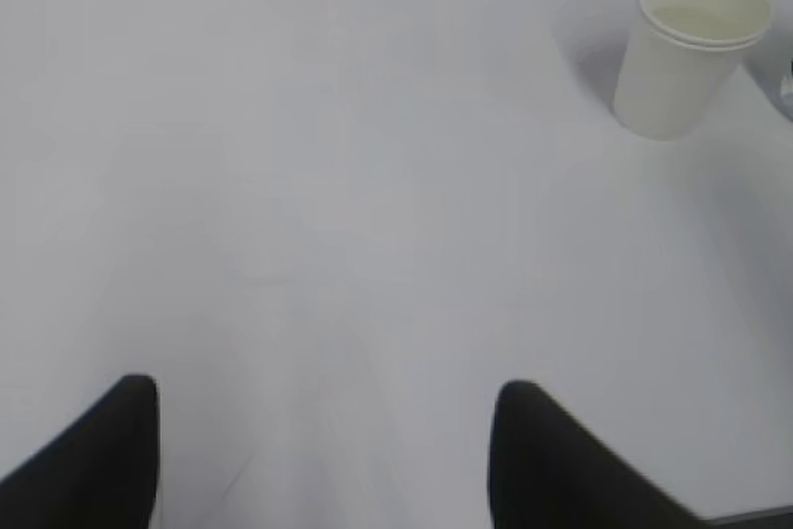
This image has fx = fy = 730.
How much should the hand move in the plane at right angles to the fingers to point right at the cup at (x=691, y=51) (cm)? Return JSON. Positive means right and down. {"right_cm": 19.9, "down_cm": -1.3}
